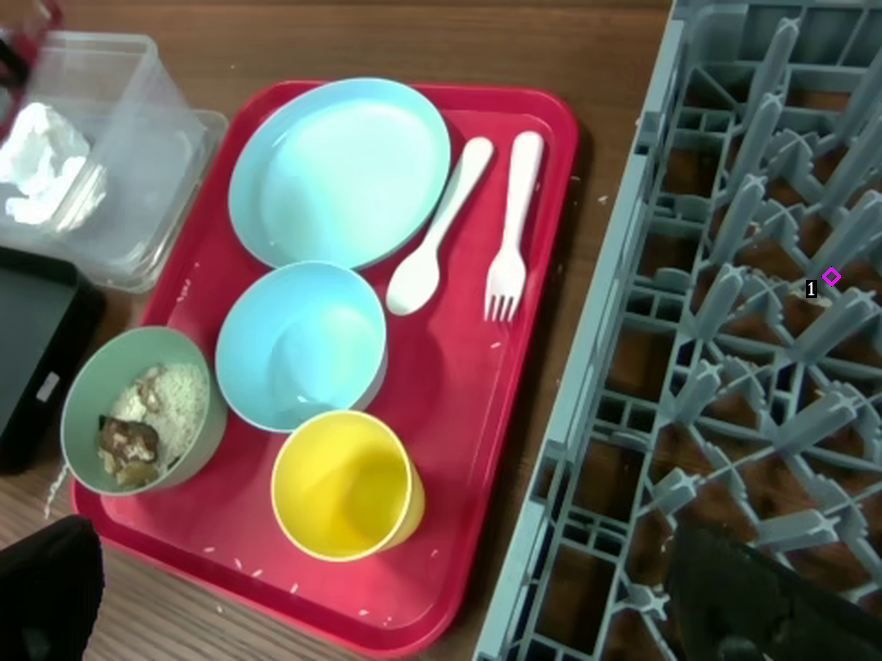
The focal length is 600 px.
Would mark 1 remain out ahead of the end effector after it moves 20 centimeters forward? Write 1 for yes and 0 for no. 1
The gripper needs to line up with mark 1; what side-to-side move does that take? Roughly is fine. Right: 25 centimeters
